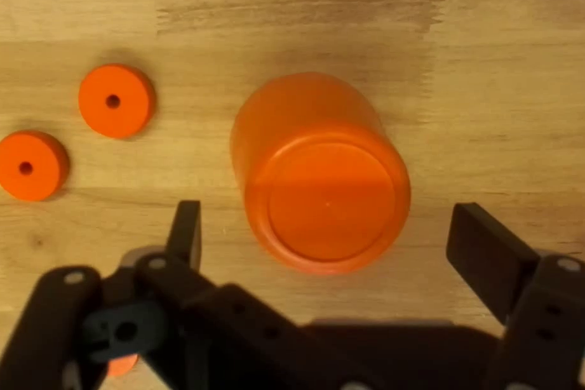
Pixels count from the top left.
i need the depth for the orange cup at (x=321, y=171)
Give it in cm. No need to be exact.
around 15 centimeters
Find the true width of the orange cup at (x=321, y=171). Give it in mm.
around 53 millimeters
